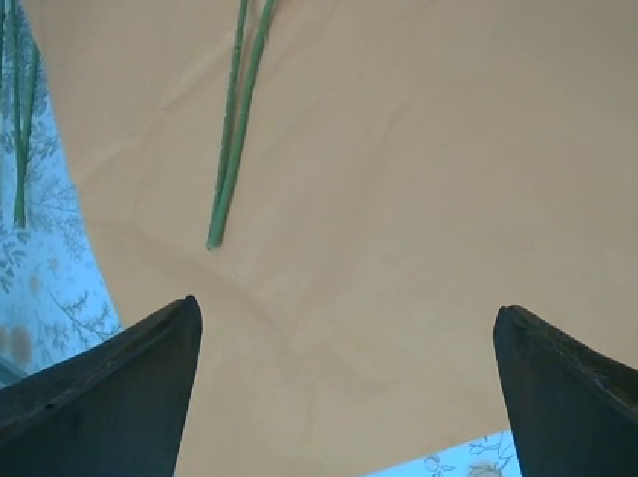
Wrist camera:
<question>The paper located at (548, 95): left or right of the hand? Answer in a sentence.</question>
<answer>With the gripper as reference, the paper located at (548, 95) sits to the right.</answer>
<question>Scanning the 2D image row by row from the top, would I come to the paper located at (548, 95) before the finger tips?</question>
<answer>Yes.</answer>
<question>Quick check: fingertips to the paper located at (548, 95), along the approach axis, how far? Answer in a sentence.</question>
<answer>In the gripper's forward direction, the gap from the tips to the paper located at (548, 95) measures 6 inches.</answer>
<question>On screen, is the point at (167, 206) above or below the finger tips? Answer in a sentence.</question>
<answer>In the 2D image, the point at (167, 206) is above the finger tips.</answer>
